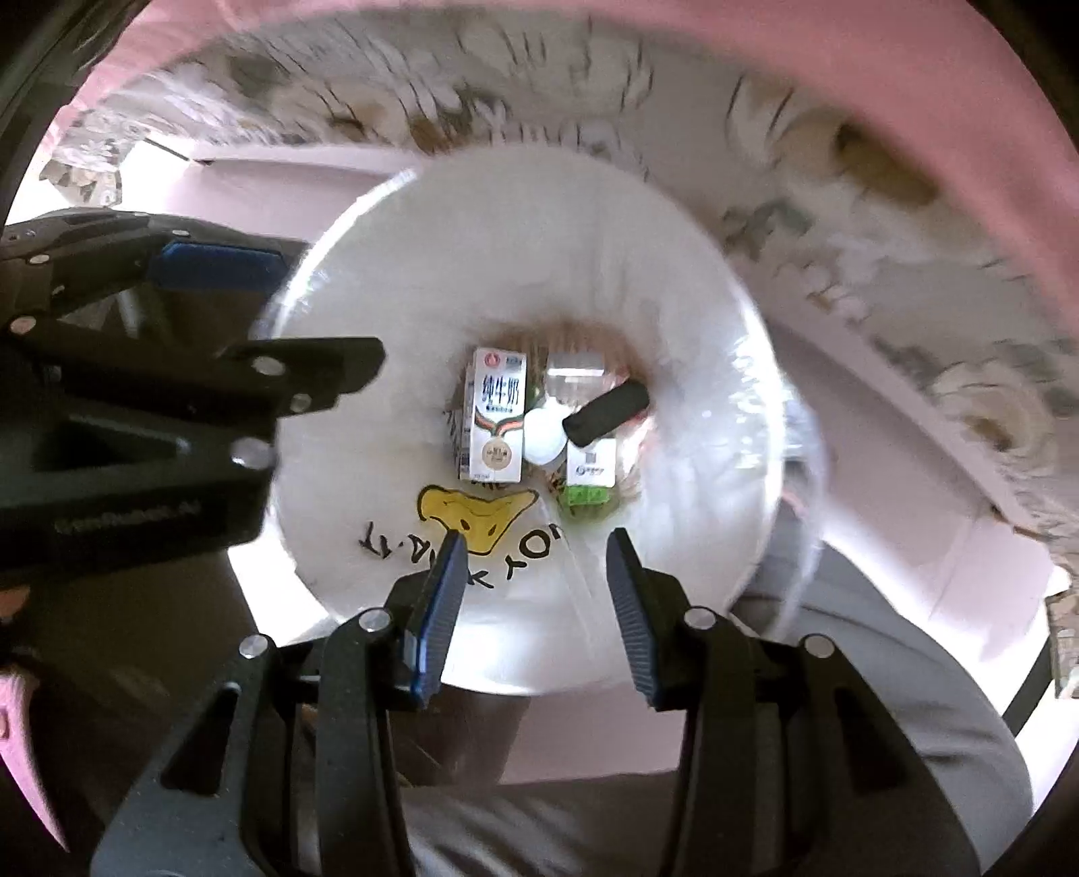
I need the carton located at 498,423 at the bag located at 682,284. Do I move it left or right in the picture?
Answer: Right.
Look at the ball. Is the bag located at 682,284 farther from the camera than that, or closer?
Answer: Closer.
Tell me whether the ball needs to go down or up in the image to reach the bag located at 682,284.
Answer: Up.
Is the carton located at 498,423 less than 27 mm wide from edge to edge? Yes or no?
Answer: No.
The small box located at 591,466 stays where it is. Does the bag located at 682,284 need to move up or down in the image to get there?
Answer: Down.
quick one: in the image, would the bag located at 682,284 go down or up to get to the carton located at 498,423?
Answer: Down.
